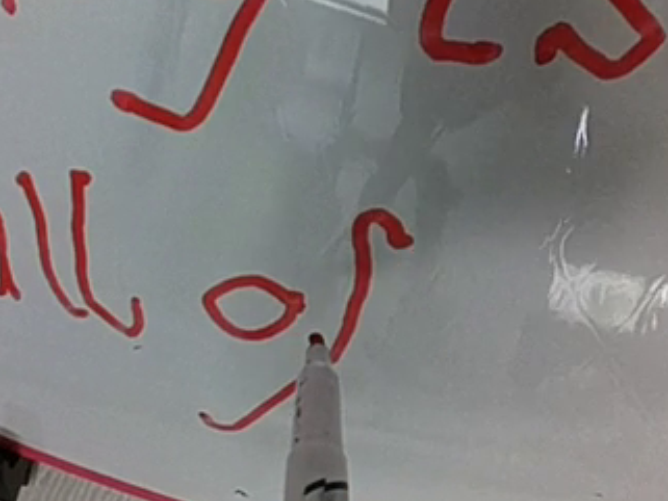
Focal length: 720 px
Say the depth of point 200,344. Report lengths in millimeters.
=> 182 mm, roughly.
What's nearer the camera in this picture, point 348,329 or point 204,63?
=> That's point 204,63.
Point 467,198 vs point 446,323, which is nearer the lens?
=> I'd say point 467,198.
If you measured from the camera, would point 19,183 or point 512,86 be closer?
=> Point 512,86 is closer.
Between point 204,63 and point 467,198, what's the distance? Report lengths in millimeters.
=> Around 56 mm, point to point.
